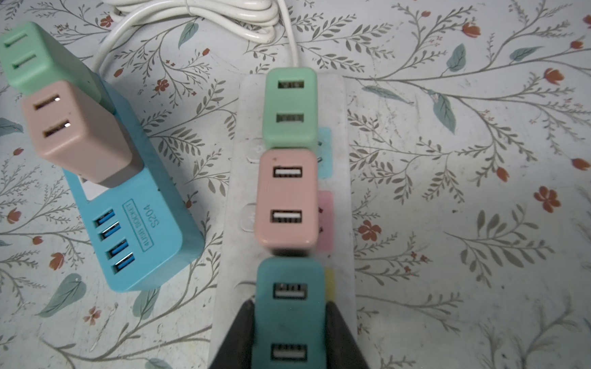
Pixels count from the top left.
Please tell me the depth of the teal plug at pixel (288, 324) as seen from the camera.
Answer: 80 millimetres
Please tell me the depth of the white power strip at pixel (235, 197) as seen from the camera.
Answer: 142 millimetres
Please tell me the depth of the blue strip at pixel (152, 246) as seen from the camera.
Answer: 134 millimetres
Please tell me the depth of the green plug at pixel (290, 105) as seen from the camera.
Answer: 105 millimetres
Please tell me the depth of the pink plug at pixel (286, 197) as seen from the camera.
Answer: 93 millimetres
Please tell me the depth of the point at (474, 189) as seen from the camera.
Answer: 170 millimetres
